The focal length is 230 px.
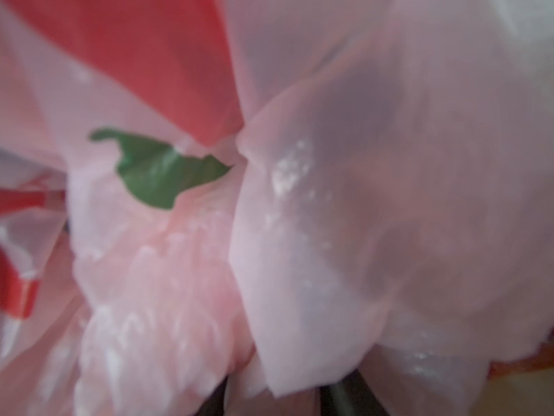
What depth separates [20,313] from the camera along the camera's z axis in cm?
6.9

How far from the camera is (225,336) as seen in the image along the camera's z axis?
0.083 meters

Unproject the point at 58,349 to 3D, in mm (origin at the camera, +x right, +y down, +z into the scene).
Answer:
(-73, 44, 78)

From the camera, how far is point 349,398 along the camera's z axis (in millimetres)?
60

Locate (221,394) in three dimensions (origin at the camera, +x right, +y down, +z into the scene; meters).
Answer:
(-0.016, 0.051, 0.069)

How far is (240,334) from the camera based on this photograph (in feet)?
0.281

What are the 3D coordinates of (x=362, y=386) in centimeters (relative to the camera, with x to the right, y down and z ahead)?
(2.3, 4.4, 6.3)

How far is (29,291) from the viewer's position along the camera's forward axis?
0.069 m

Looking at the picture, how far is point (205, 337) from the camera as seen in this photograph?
0.271 feet

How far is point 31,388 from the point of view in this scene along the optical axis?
0.076 meters

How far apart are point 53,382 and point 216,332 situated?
0.055 metres

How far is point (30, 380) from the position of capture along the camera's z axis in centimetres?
7.6

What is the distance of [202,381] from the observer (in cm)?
6.6
